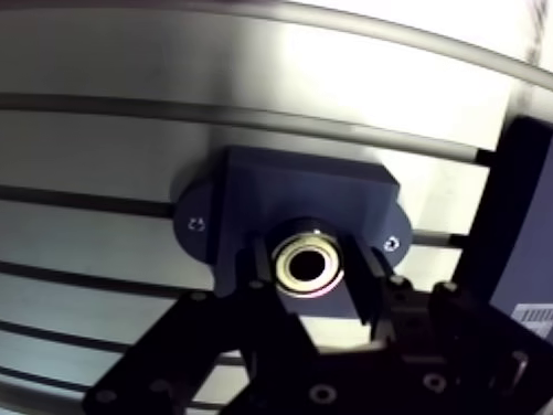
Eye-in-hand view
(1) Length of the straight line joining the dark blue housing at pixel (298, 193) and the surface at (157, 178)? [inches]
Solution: 2.7 in.
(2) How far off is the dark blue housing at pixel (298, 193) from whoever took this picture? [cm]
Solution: 17.7 cm.
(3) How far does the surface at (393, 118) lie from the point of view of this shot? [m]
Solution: 0.190 m.
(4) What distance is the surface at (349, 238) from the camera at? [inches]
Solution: 7.1 in.
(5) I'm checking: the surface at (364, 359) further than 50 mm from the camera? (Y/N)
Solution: Y.
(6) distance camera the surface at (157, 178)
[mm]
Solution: 195 mm.
